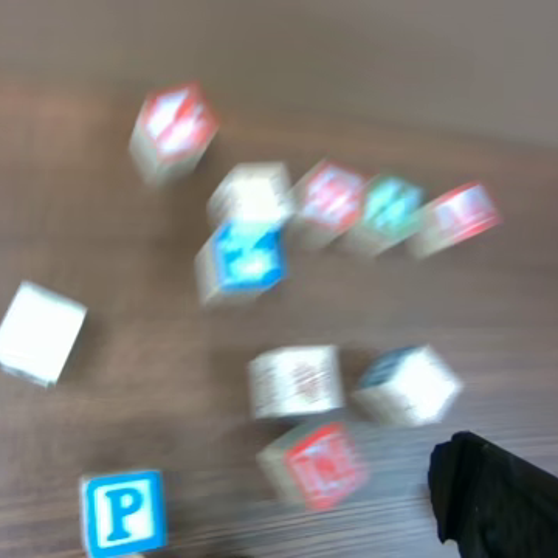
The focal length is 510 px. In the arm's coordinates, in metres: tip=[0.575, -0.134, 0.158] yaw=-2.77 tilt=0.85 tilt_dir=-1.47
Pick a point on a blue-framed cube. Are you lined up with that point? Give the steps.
Blue-framed cube: pixel (124, 529)
Going straight down, the gripper lands at: (105, 462)
Offset right in the image ≈ 0.006 m
Offset up in the image ≈ -0.025 m
Image right, in the arm's axes = (cos(yaw), sin(yaw)) = (cos(-2.77), sin(-2.77)) = (-0.932, -0.363)
Image up, in the arm's axes = (-sin(yaw), cos(yaw)) = (0.363, -0.932)
Move = offset right · image right + offset up · image up = 0.006 · (-0.932, -0.363) + (-0.025) · (0.363, -0.932) = (-0.015, 0.021) m
New position = tip + move = (0.575, -0.134) + (-0.015, 0.021) = (0.560, -0.113) m
Length of the move = √((-0.015)² + 0.021²) = 0.026 m
Lined up (within 0.02 m)? 0.026 ≥ 0.02, so no
